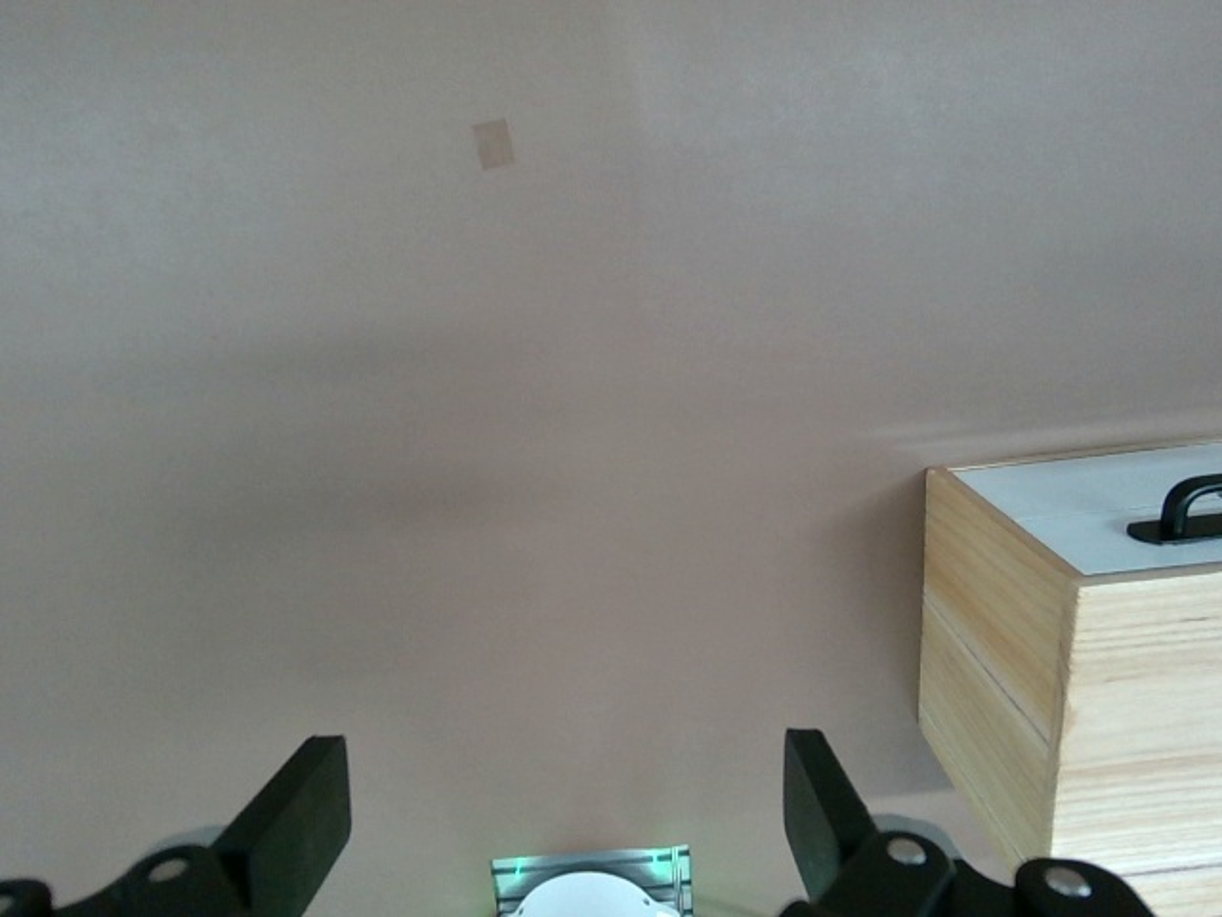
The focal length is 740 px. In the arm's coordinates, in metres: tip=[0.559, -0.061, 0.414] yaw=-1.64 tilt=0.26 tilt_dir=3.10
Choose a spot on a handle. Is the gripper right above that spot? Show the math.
Handle: pixel (1173, 526)
Going straight down, the gripper lands at: (597, 360)
Gap right in the image ≈ 0.343 m
Gap up in the image ≈ -0.073 m
Image right, in the arm's axes = (cos(yaw), sin(yaw)) = (cos(-1.64), sin(-1.64)) = (-0.069, -0.998)
Image up, in the arm's axes = (-sin(yaw), cos(yaw)) = (0.998, -0.069)
Move = gap right × image right + gap up × image up = 0.343 × (-0.069, -0.998) + (-0.073) × (0.998, -0.069) = (-0.097, -0.337) m
Goal = tip + move = (0.559, -0.061) + (-0.097, -0.337) = (0.462, -0.398) m
Length of the move = √((-0.097)² + (-0.337)²) = 0.351 m
Lined up (within 0.02 m)? 0.351 ≥ 0.02, so no
